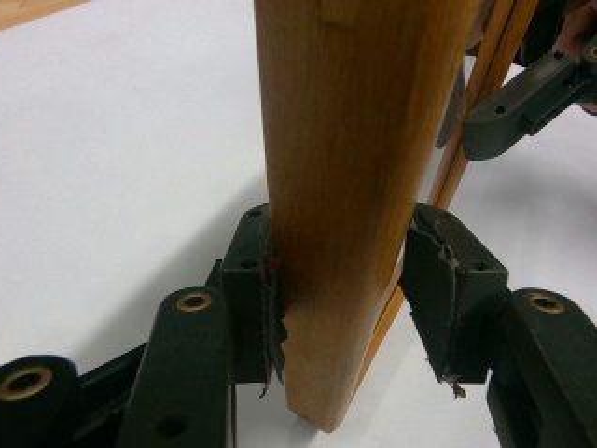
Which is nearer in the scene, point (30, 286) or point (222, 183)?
point (30, 286)

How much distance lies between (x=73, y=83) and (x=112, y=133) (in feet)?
0.21

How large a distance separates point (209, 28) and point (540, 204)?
1.024ft

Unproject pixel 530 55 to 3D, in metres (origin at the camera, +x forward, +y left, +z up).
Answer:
(0.188, -0.110, 0.080)

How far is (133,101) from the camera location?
284mm

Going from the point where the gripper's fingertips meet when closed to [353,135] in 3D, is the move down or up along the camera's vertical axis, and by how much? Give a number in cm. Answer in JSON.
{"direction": "up", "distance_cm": 1.9}

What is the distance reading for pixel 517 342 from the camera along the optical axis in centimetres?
6.1

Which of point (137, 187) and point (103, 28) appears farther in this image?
point (103, 28)

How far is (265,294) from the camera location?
0.08m

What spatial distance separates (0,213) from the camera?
0.696 feet

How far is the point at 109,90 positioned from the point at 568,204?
34.1cm

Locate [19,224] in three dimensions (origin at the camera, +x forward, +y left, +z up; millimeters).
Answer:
(210, 144, 0)

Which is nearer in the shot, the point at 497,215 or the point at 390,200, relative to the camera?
the point at 390,200

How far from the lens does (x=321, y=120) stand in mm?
60

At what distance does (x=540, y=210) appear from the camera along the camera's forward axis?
0.28m

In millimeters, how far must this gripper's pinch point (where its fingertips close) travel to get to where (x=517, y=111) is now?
82

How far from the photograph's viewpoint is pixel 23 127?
25.3 cm

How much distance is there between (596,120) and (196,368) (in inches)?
17.64

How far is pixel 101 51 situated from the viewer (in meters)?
0.32

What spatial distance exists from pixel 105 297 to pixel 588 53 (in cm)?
22.3

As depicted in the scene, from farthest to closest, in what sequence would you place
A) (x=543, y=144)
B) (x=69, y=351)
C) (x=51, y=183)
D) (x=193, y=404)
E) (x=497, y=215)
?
(x=543, y=144) > (x=497, y=215) > (x=51, y=183) > (x=69, y=351) > (x=193, y=404)

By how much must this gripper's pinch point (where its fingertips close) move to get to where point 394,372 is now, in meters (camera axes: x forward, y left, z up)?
(0.078, -0.033, -0.064)

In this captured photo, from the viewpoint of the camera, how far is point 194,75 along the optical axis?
0.31 meters

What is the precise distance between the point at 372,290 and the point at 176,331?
0.04m

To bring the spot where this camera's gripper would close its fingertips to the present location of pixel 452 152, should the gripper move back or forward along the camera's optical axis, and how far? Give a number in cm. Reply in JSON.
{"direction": "forward", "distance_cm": 3.8}

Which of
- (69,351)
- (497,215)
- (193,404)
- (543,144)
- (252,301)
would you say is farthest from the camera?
(543,144)

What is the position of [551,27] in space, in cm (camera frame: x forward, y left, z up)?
(18.0, -11.5, 9.0)
